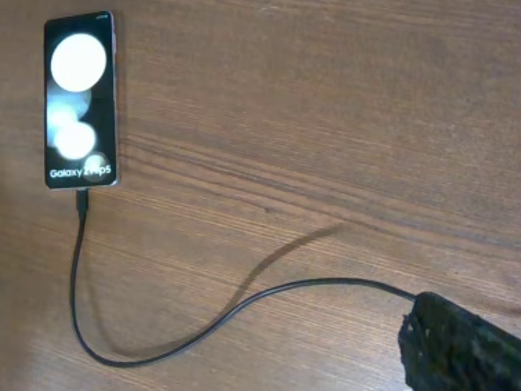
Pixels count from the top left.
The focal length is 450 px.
**teleop check: sideways distance from claw to the phone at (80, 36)? Round it.**
left 4 inches

**need to line the fingers up with the long thin black charger, which way, left or right?**
right

**What's the depth of the phone in this frame? Round it.**
around 17 inches

**Determine the axial distance between the fingertips and the long thin black charger. Round it.**
around 8 inches

